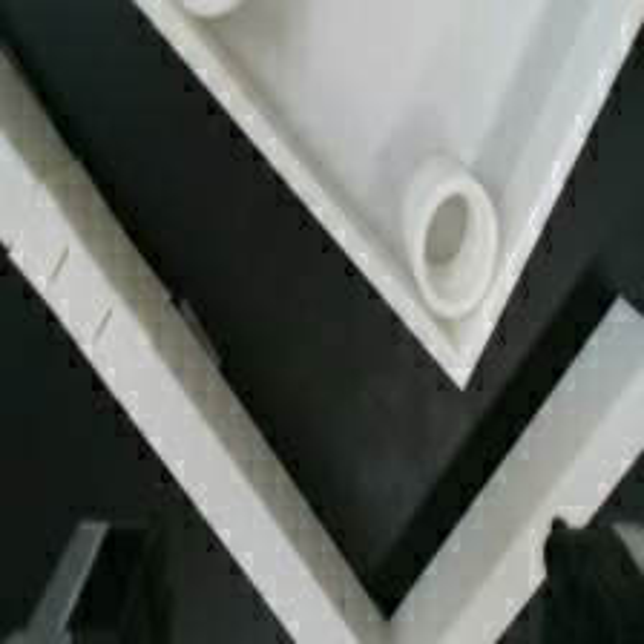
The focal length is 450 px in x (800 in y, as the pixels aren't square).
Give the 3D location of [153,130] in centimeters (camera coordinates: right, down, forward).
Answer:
(-7.3, -4.4, 19.1)

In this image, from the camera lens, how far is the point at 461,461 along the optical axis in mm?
228

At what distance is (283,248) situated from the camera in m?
0.20

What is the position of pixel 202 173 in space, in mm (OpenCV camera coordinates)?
(-53, -35, 196)

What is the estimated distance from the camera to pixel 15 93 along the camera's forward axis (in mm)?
178

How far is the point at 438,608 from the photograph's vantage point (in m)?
0.22

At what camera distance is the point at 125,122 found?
0.19m

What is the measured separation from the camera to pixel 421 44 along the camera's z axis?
0.612 feet

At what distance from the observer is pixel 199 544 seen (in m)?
0.23

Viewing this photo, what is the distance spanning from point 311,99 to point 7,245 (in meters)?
0.12

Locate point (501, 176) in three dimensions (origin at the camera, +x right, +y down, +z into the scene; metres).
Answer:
(0.076, -0.034, 0.198)

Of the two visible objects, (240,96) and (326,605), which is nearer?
(240,96)

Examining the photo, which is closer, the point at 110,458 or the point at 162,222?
the point at 162,222

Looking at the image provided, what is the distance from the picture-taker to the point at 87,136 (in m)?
0.19

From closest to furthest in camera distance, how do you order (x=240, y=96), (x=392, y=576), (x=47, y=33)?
(x=240, y=96) → (x=47, y=33) → (x=392, y=576)

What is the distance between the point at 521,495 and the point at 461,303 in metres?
0.07

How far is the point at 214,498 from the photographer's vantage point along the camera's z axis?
0.646 ft

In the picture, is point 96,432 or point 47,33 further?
point 96,432

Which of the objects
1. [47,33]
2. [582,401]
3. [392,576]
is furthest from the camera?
[392,576]

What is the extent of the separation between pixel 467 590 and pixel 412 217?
103mm

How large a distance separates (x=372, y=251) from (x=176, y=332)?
0.09m

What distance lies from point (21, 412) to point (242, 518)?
0.11 m

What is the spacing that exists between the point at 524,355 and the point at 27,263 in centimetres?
21.5
